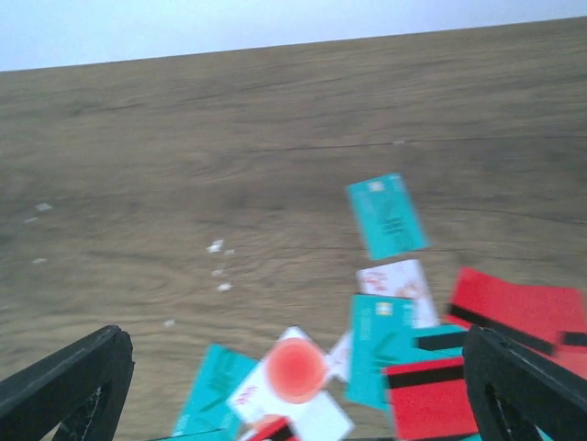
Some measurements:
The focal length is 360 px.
[request] The red circle seen at (296, 367) width? Round it.
[reply] roughly 2 in
[request] How long is the white card seen at (276, 390) at its longest point? Round it.
[reply] roughly 3 in
[request] Depth to the red circle seen at (296, 367), please. Round it.
[reply] roughly 12 in
[request] Estimate how far from the lens the teal card seen at (392, 231) is. Round it.
[reply] roughly 14 in
[request] Does the white card seen at (276, 390) stretch wider than 1 in? Write 1 for yes and 0 for no.
[reply] 1
[request] Quick one: depth of the red card seen at (426, 390)? Round it.
[reply] roughly 11 in
